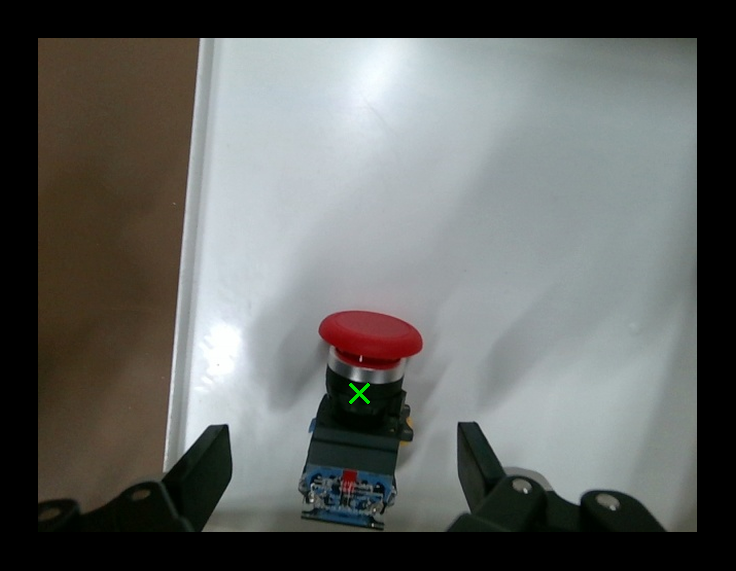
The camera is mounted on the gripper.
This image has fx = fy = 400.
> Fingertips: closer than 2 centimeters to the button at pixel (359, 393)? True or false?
false
